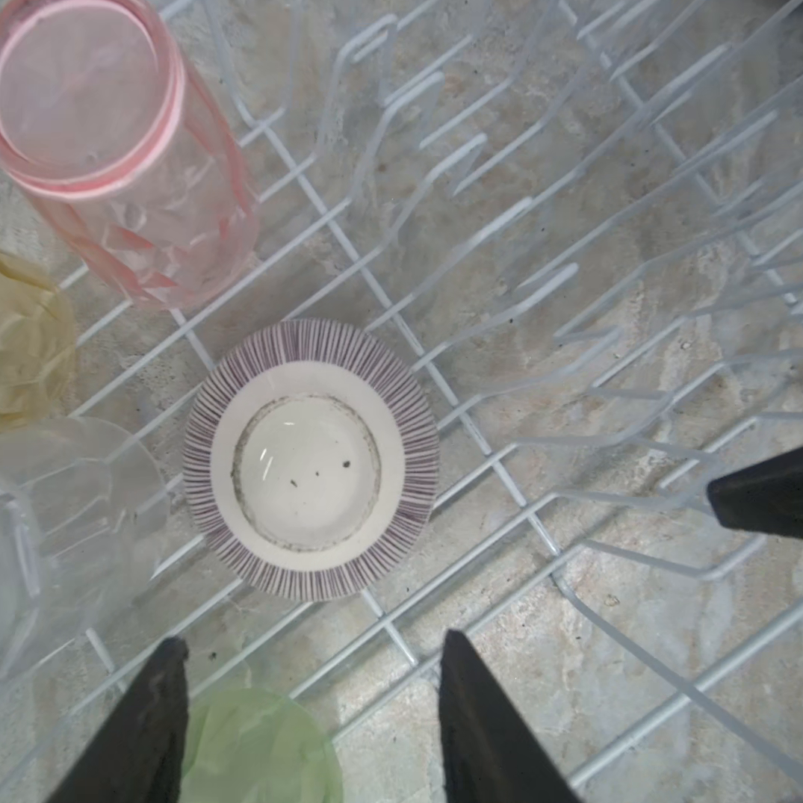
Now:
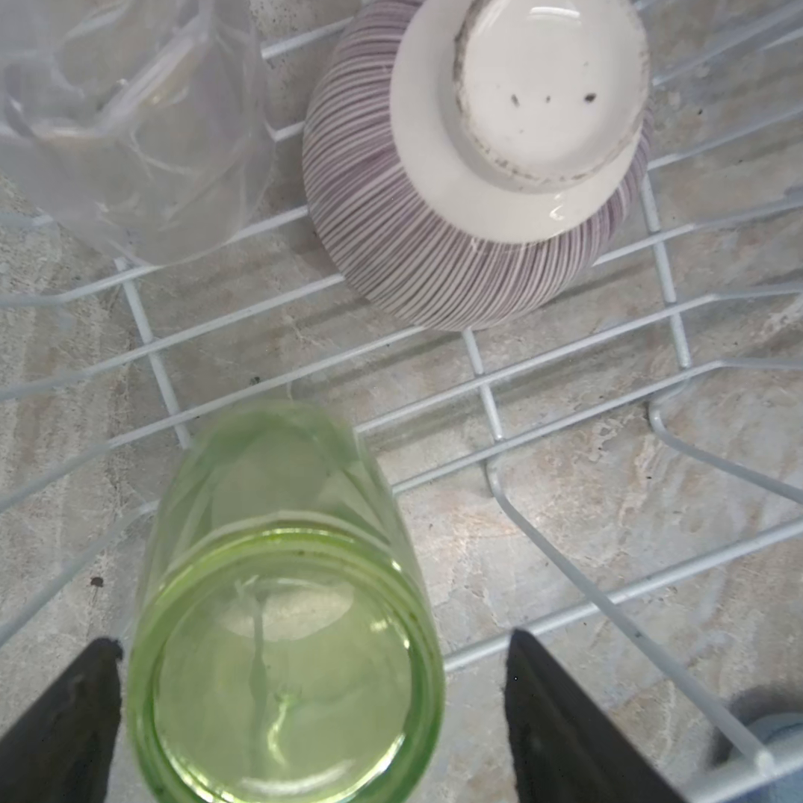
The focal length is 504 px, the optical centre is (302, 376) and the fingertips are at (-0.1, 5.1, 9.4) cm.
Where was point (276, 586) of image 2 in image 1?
out of view
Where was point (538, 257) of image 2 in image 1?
[359, 564]
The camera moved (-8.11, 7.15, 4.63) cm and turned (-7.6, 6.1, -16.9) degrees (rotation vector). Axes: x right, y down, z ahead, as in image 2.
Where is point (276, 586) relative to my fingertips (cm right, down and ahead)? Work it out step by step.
Match in image 1: out of view, so can't triangulate
Depth ≈ 9.7 cm
Right of the camera ≈ -0.5 cm
Down from the camera ≈ 3.8 cm
From the fingertips = (right, down, depth) − fingertips = (-0.5, 3.8, 9.7) − (-0.1, 5.1, 9.4) = (-0.4, -1.3, 0.3) cm
Between the fingers? maybe
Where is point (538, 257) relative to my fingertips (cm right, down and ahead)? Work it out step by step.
Match in image 1: (359, 564)
Lens distortion: small
Without the rotation = (359, 564) rotated by (7.6, -6.1, 16.9) degrees = (259, 492)
Parallax in x = 259 − 538 = -279 px
Pixels from centre = 259 − 302 = -43 px
Depth = (focal length × move right − pixels from centre × move ahead) ÷ parallax = (504 × (-8.11) − (-43) × 4.63) ÷ (-279) = (-4087.44 − (-199.09)) ÷ (-279) = -3888.35 ÷ (-279) = 13.9 cm
Right of the camera ≈ 6.5 cm
Down from the camera ≈ -3.1 cm
From the fingertips = (right, down, depth) − fingertips = (6.5, -3.1, 13.9) − (-0.1, 5.1, 9.4) = (6.6, -8.2, 4.5) cm
Between the fingers? no
